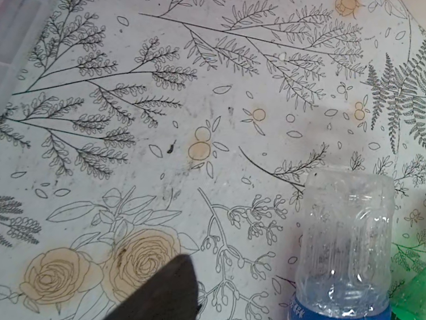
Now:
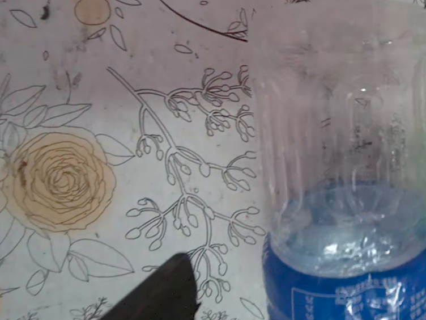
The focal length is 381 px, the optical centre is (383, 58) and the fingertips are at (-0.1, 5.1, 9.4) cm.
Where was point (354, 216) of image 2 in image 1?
[359, 284]
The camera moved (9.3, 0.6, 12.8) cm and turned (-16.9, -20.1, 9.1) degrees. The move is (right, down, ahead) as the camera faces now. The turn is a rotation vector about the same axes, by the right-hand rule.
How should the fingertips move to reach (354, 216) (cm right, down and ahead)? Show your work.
In image 1: (359, 284)
Lens distortion: small
Corrected for the turn = (359, 284) rotated by (16.9, 20.1, -9.1) degrees = (517, 149)
Shift in x = 517 - 354 = 163 px
Pixels from centre = 517 - 383 = 134 px
Depth = (focal length · move right - pixels from centre · move ahead) / shift = (381 · 9.3 - 134 · 12.8) / 163 = (3543.3 - 1715.2) / 163 = 1828.1 / 163 = 11.2 cm
Right of the camera ≈ -0.8 cm
Down from the camera ≈ 4.3 cm
Offset = (right, down, depth) - fingertips = (-0.8, 4.3, 11.2) - (-0.1, 5.1, 9.4) = (-0.7, -0.8, 1.8) cm
If I closed now, would that point be between the fingertips? no
